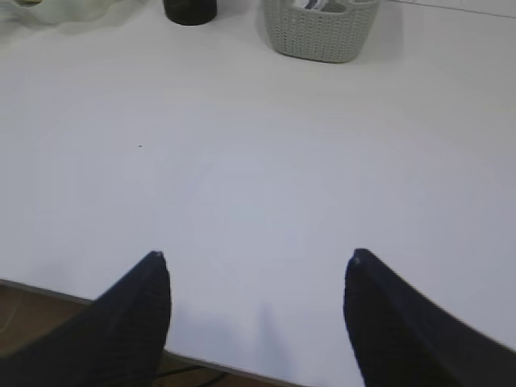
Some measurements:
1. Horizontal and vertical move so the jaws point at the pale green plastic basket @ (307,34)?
Right by 74 millimetres and up by 31 millimetres.
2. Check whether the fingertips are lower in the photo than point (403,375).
No.
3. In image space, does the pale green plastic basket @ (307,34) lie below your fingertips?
No.
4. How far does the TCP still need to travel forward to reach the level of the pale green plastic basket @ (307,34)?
432 millimetres.
